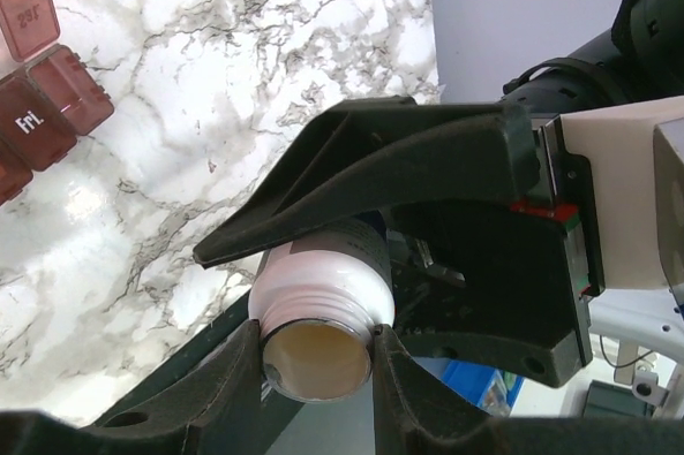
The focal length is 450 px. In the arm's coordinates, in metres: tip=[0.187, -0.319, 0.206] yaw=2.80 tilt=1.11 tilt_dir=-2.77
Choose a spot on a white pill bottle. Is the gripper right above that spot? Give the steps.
White pill bottle: at (320, 296)
Where the gripper would land: (46, 262)
Gap right in the picture ≈ -0.008 m, ignoring height (the point only appears right of the landing spot because of the viewpoint)
Gap up in the picture ≈ 0.014 m, ignoring height (the point only appears below the landing spot because of the viewpoint)
Picture right, in the arm's axes = (cos(yaw), sin(yaw)) = (cos(2.80), sin(2.80)) = (-0.942, 0.335)
Picture up, in the arm's axes = (-sin(yaw), cos(yaw)) = (-0.335, -0.942)
Move = gap right * picture right + gap up * picture up = -0.008 * (-0.942, 0.335) + 0.014 * (-0.335, -0.942) = (0.003, -0.016) m
New position = tip + move = (0.187, -0.319) + (0.003, -0.016) = (0.190, -0.335) m
Length of the move = sqrt(0.003^2 + (-0.016)^2) = 0.016 m
Lined up (within 0.02 m)? 0.016 < 0.02, so yes
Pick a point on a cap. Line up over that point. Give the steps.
Cap: at (25, 14)
Where the gripper would land: (46, 262)
Gap right in the picture ≈ -0.008 m
Gap up in the picture ≈ 0.117 m
Picture right, in the arm's axes = (cos(yaw), sin(yaw)) = (cos(2.80), sin(2.80)) = (-0.942, 0.335)
Picture up, in the arm's axes = (-sin(yaw), cos(yaw)) = (-0.335, -0.942)
Move = gap right * picture right + gap up * picture up = -0.008 * (-0.942, 0.335) + 0.117 * (-0.335, -0.942) = (-0.032, -0.113) m
New position = tip + move = (0.187, -0.319) + (-0.032, -0.113) = (0.155, -0.432) m
Length of the move = sqrt((-0.032)^2 + (-0.113)^2) = 0.117 m
Lined up before moving (within 0.02 m)? 0.117 >= 0.02, so no
